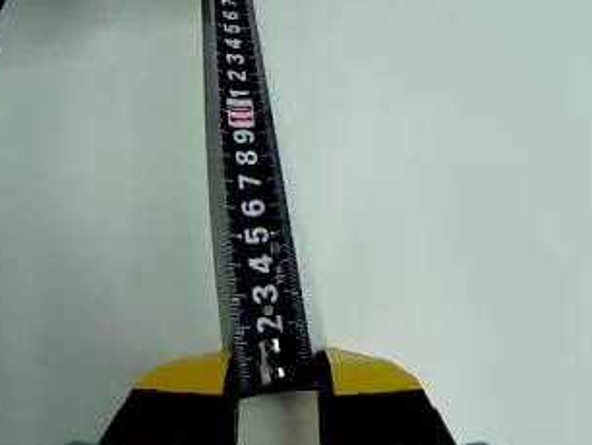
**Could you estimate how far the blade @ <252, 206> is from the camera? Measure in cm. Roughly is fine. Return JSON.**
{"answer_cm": 14}

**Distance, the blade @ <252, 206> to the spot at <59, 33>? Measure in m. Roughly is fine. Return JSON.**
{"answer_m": 0.15}

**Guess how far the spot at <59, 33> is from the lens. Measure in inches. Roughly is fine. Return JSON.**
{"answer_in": 7}

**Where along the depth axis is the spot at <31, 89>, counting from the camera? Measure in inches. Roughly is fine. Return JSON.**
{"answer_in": 7}

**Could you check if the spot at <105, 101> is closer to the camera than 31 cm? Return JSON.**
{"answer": true}

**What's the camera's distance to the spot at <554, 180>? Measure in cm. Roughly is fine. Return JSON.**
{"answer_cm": 16}

